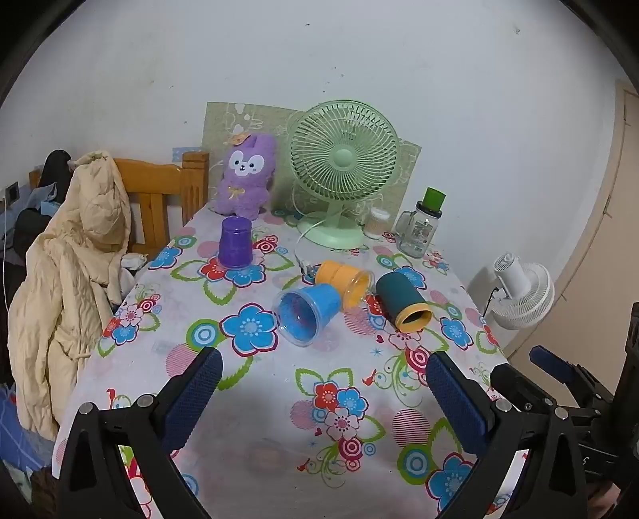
1. Is the breadth of the blue cup seen at 309,300 smaller than 3.9 cm?
No.
2. From where this photo was taken, how far away is the orange cup seen at 354,283?
36.8 cm.
3. Which one is more distant from the lens: the purple cup seen at 236,246 or the blue cup seen at 309,300?
The purple cup.
4. the depth at the green lid seen at 433,199?
54.9 cm.
